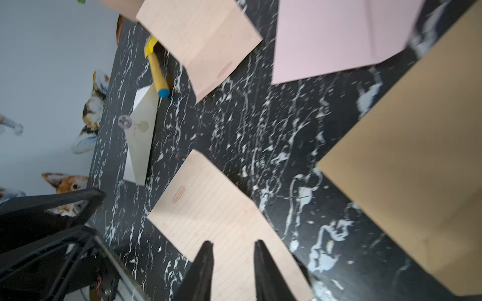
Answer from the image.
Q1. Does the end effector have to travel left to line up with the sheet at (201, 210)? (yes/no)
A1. Yes

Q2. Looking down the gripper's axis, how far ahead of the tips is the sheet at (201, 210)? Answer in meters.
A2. 0.134 m forward.

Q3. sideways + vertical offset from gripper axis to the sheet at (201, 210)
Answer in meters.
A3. 0.052 m left, then 0.105 m down.

